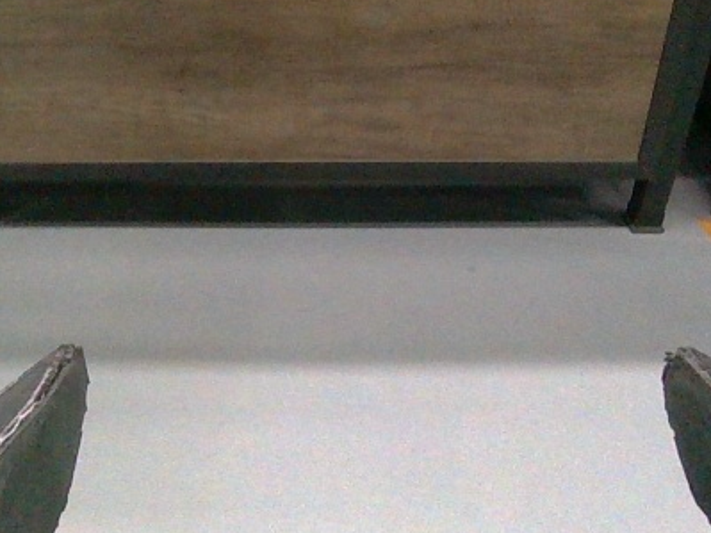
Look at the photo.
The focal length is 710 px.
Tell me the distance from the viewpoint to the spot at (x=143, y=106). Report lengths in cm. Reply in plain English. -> Looking through the camera, the spot at (x=143, y=106) is about 94.4 cm away.
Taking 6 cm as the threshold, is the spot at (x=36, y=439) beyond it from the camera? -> Yes
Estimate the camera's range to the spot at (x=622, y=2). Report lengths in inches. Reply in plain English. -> The spot at (x=622, y=2) is at a depth of 34.9 in.
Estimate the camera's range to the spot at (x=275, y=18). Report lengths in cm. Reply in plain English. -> Measured from the camera, the spot at (x=275, y=18) is 87.8 cm away.
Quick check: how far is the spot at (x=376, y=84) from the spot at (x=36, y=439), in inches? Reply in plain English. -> The segment joining the spot at (x=376, y=84) and the spot at (x=36, y=439) has a length of 35.3 in.
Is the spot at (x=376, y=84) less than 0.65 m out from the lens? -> No
